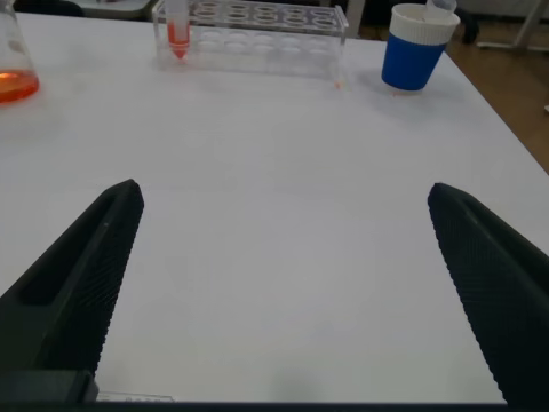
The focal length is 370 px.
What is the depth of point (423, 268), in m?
0.283
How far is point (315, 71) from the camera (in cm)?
50.4
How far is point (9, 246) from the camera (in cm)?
27.2
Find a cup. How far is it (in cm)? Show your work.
Position in the image: (419, 36)
Endpoints: (388, 43), (442, 52)
Apparent span = sqrt((442 - 388)^2 + (52 - 43)^2) = 55 px
True span: about 6.4 cm
Depth = focal length * true span / apparent span = 370 * 6.4 / 55 = 43.1 cm
